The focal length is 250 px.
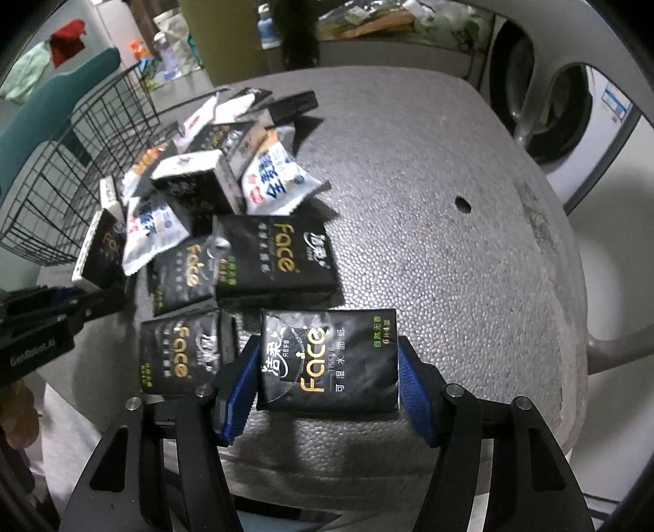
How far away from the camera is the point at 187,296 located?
0.129m

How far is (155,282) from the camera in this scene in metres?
0.136

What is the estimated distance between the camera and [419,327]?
0.417 ft

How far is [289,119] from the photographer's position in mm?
176

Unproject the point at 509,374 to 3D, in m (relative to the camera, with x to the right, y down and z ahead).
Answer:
(0.105, 0.058, 0.108)

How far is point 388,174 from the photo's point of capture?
0.557 ft

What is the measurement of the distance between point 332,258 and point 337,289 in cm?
1.7

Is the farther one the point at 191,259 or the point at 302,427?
the point at 191,259

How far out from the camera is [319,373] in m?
0.099

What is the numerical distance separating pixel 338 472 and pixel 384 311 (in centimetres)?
8.9

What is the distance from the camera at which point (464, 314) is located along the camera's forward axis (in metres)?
0.126

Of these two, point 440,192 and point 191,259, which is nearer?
point 191,259

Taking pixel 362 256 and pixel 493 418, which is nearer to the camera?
pixel 493 418

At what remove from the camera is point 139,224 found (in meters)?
0.147

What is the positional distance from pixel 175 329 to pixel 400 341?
11.4 centimetres

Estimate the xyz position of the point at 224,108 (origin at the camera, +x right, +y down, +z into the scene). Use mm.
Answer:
(-105, -168, 201)

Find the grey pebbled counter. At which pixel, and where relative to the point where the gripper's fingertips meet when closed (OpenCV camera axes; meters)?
(450, 246), offset (0.076, -0.053, 0.014)

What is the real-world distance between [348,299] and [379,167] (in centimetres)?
10.3
